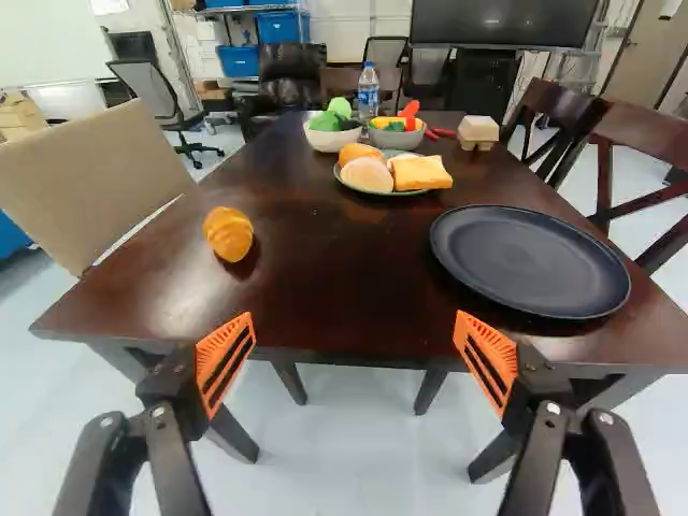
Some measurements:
Between the spot at (640, 446) and the dark plate @ (529, 259), the one closer to the camera is the dark plate @ (529, 259).
The estimated depth of the spot at (89, 307) from the camera is 30.7 cm.
Of the spot at (235, 313) and the spot at (553, 154), the one with the larger depth is the spot at (553, 154).
Taking depth into account, the spot at (235, 313) and the dark plate @ (529, 259) are 40.6 cm apart.
The spot at (113, 147) has a depth from the camera of 62.1 cm.
Comparing the spot at (642, 333) with the spot at (201, 387), the object at greater depth is the spot at (642, 333).
